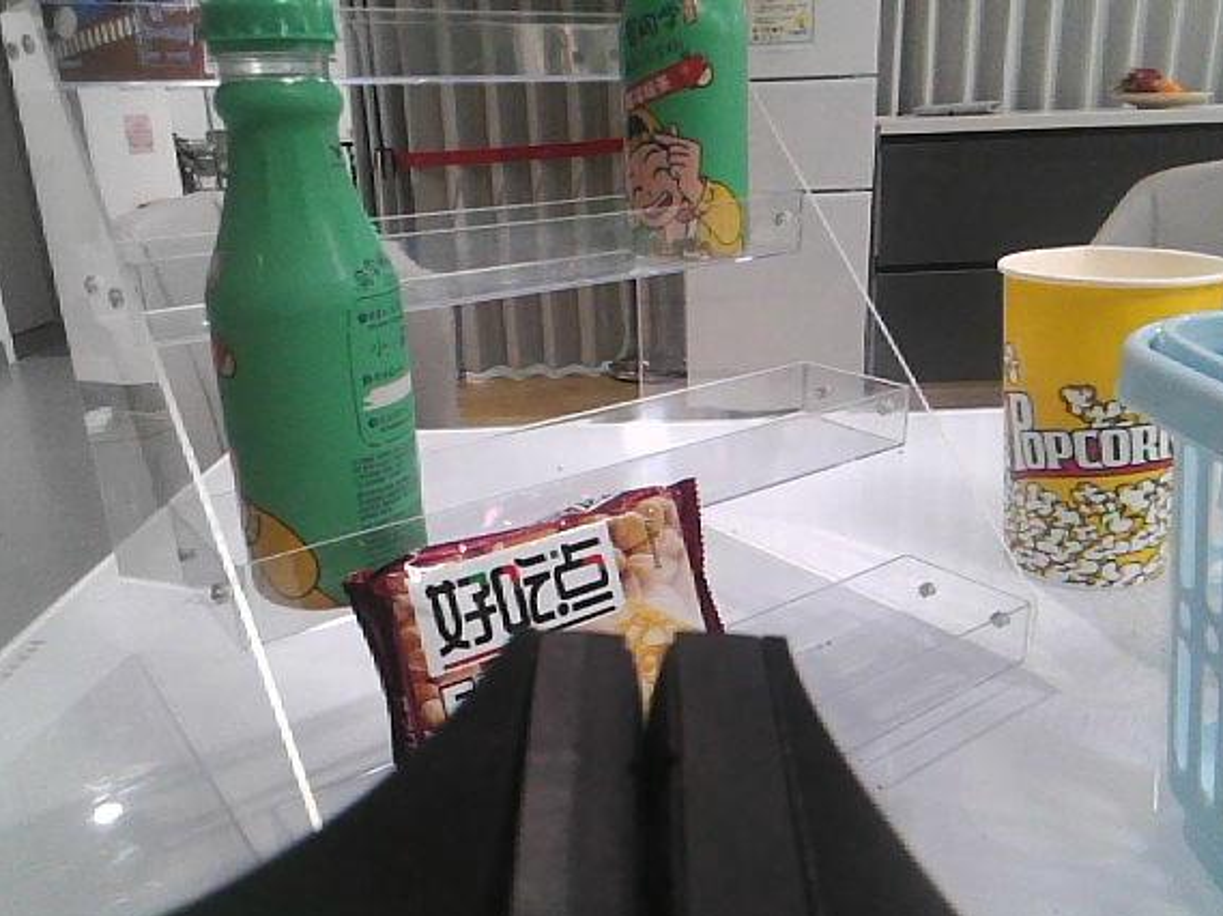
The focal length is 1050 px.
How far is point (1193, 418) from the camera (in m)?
0.313
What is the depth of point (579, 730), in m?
0.094
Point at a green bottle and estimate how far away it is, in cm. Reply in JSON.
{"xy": [308, 323], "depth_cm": 35.0}
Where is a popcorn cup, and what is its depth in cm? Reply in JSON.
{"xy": [1101, 411], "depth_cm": 55.7}
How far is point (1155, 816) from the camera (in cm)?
41.3
